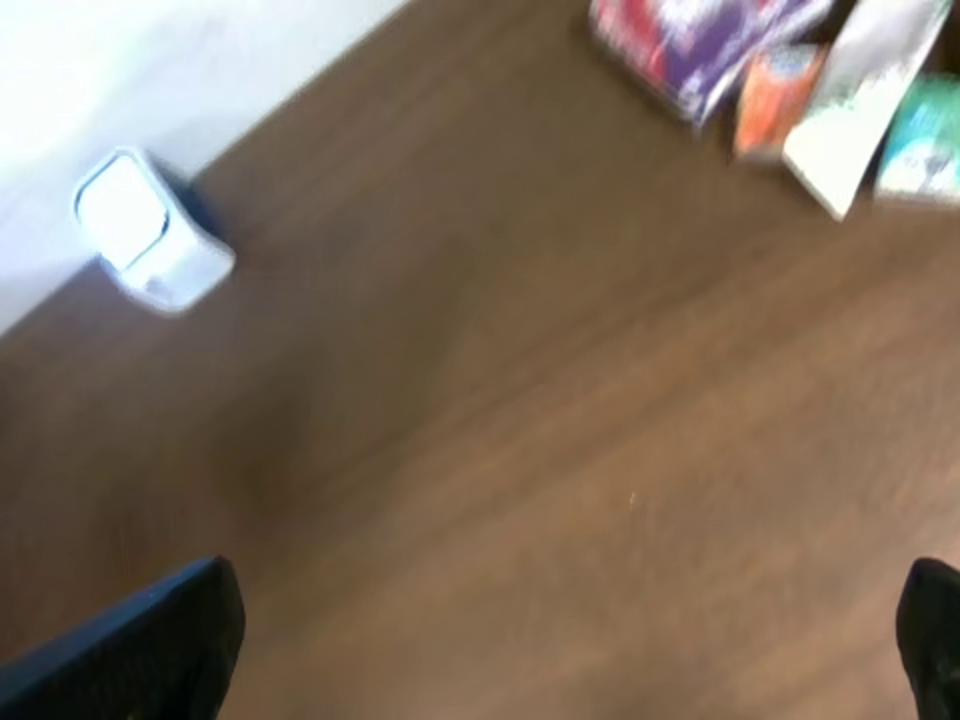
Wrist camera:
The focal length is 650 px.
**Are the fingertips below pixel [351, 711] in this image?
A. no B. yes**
A

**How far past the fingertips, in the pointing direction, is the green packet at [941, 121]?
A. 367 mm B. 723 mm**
A

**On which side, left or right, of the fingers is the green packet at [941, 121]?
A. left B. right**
B

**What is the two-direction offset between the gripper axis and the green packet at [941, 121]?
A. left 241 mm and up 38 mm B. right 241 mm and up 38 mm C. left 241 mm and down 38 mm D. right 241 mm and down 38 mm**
B

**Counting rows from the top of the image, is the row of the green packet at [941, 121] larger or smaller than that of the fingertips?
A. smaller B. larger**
A

